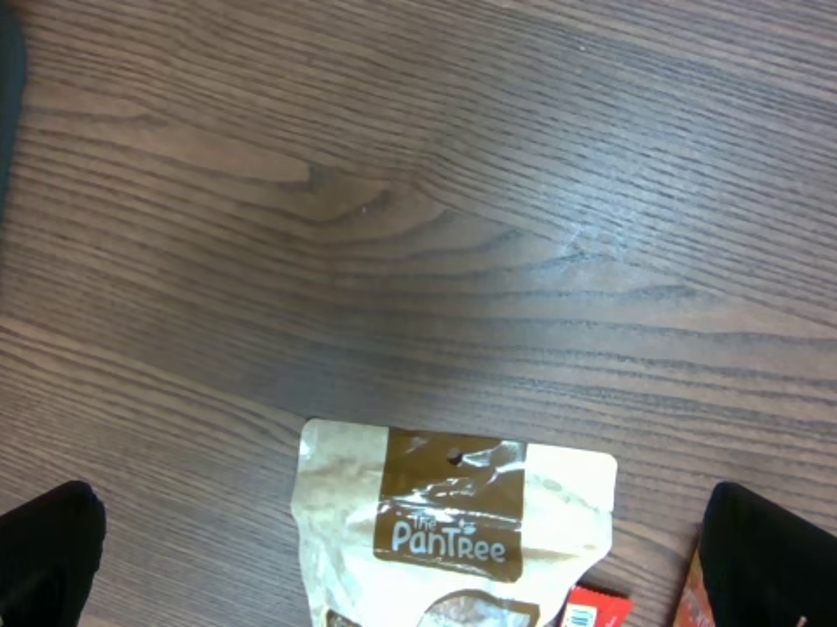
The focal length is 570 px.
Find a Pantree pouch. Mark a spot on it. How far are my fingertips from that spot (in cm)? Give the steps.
Where the fingertips would meet: at (387, 515), depth ~ 9.5 cm
Pantree pouch: at (454, 523), depth ~ 27.1 cm
Ahead = object depth - fingertip depth = 27.1 - 9.5 = 17.6 cm
Right of the fingertips ~ 3.0 cm
Down from the fingertips ~ 6.6 cm
Total distance = sqrt(ahead**2 + right**2 + down**2) = sqrt(17.6**2 + 3.0**2 + 6.6**2) = 19.0 cm
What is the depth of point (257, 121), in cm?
26.6
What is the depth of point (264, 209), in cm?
27.3
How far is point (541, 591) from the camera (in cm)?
27.8
